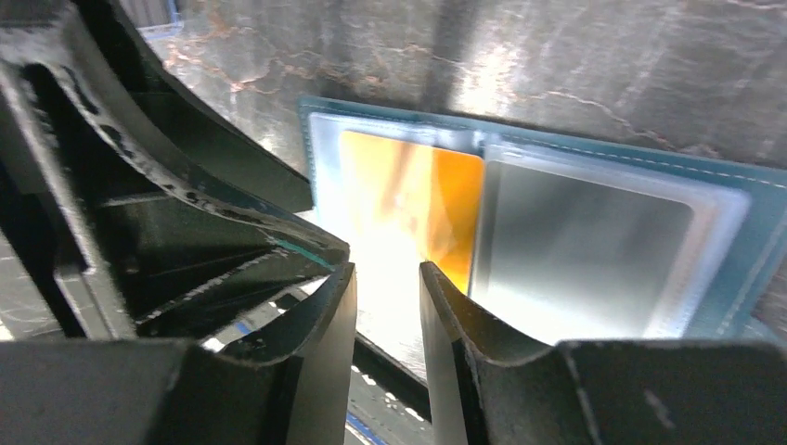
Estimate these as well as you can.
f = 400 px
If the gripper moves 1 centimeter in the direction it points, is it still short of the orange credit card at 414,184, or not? yes
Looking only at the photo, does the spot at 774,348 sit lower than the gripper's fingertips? yes
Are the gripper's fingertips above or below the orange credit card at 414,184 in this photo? below
